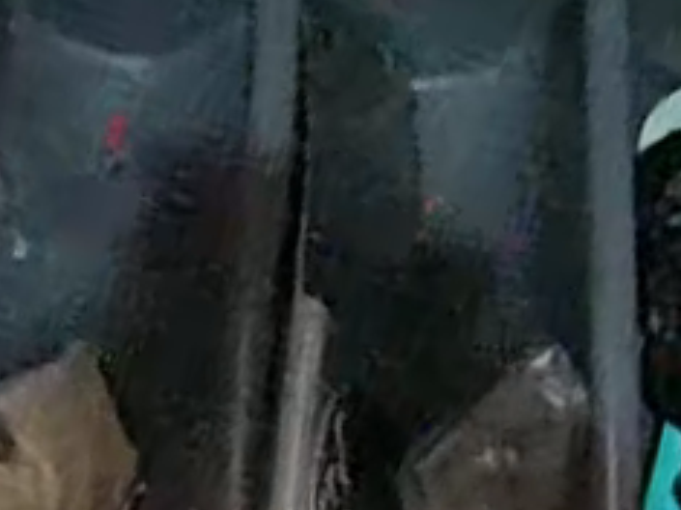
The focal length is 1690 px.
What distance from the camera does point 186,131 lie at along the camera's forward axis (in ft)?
2.115

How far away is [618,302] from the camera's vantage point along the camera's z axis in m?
0.583

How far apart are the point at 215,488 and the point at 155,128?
0.161 metres

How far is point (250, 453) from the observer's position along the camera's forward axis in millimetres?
539

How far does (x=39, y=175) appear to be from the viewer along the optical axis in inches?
25.34

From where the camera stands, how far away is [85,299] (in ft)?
2.129

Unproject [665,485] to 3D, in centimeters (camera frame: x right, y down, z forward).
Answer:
(11.9, 8.5, 62.8)

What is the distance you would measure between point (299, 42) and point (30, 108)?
10.6 centimetres

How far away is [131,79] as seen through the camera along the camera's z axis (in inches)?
25.28

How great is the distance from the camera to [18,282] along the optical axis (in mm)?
646

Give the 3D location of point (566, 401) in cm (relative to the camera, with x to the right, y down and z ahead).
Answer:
(7.4, 4.8, 55.8)

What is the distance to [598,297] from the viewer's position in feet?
1.913

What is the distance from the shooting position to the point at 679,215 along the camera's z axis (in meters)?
0.631

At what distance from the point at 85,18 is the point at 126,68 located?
0.079 ft

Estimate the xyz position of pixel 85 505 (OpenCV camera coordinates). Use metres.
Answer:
(-0.090, 0.088, 0.591)
